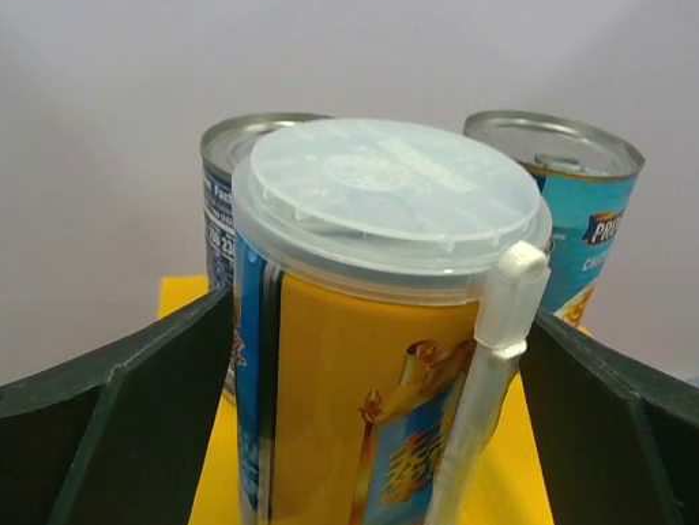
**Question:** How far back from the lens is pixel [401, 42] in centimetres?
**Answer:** 43.7

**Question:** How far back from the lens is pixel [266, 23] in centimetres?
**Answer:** 40.4

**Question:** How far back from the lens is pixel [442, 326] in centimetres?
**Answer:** 9.4

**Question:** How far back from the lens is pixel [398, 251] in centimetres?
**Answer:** 8.8

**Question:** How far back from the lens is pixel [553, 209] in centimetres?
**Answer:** 22.3

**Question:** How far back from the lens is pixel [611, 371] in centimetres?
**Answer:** 9.3

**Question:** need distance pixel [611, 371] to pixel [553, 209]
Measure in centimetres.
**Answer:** 14.3

